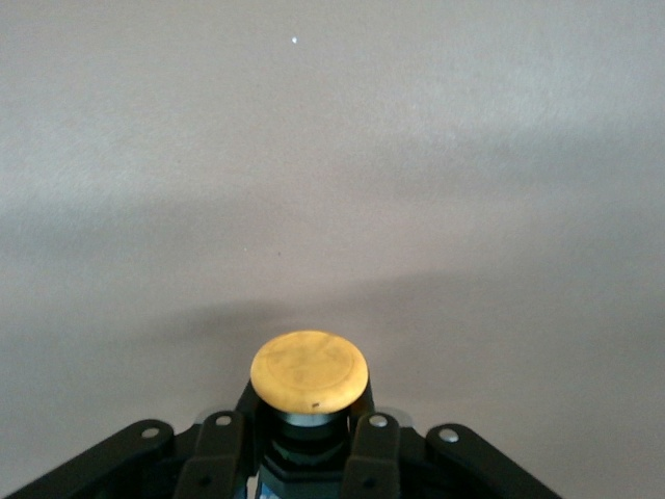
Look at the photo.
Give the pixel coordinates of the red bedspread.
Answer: This photo doesn't show any red bedspread.
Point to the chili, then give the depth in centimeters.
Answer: I can't see the chili here.
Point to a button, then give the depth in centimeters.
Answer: 309,371, 12.8 centimetres
